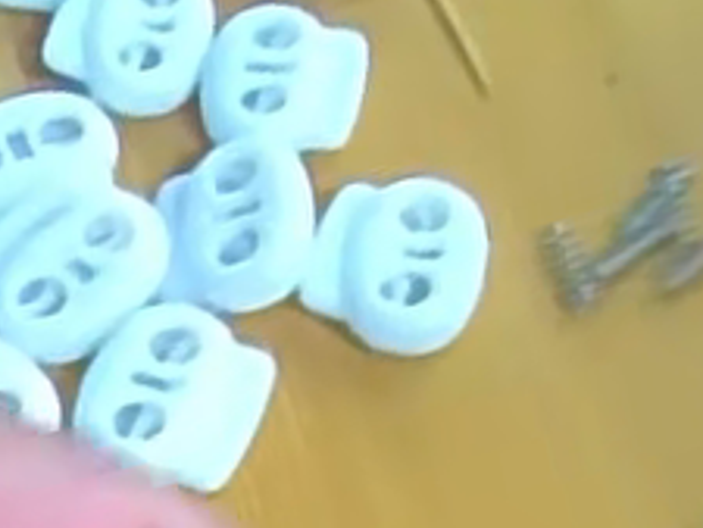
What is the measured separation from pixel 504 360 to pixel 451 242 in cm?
1.4

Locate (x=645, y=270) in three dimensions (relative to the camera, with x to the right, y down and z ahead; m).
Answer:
(0.032, 0.001, 0.229)

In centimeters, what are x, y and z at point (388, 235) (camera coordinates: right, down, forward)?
(0.4, -0.3, 22.5)

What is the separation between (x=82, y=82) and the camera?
9.42 inches

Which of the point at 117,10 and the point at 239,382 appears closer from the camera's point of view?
the point at 239,382

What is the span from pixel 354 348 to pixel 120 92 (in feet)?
0.144

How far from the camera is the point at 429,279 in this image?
0.221m

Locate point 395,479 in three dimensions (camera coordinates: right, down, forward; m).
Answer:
(0.005, 0.023, 0.216)

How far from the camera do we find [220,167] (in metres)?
0.230

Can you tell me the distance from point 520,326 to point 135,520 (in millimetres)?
117

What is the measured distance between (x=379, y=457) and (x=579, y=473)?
0.069ft

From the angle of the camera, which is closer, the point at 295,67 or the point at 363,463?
the point at 363,463

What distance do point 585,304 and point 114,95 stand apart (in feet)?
0.199

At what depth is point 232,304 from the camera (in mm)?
222

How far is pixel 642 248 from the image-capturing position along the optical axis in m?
0.230

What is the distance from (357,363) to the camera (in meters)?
0.222

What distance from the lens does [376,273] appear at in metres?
0.222

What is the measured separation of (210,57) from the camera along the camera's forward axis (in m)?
0.240

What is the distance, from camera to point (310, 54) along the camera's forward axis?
0.241m

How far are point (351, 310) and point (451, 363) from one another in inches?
0.48
